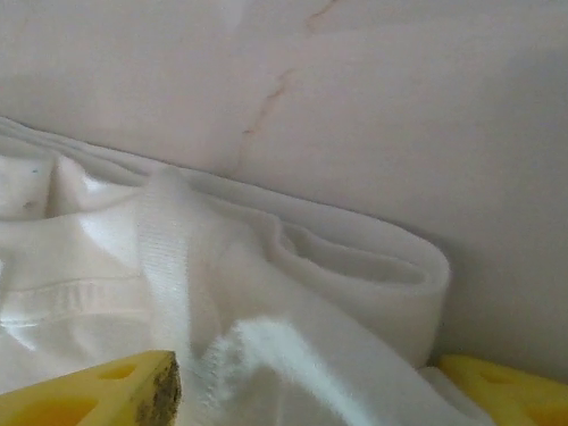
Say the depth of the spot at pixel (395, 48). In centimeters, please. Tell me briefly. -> Around 8.2 cm.
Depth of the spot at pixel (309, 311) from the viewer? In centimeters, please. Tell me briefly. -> 7.1 cm, roughly.
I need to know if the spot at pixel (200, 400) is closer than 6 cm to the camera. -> no
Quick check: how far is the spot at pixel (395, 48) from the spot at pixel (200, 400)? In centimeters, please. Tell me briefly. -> Close to 7.7 cm.
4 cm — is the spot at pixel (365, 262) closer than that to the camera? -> no
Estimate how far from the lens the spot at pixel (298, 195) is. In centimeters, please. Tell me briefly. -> Roughly 9.9 cm.
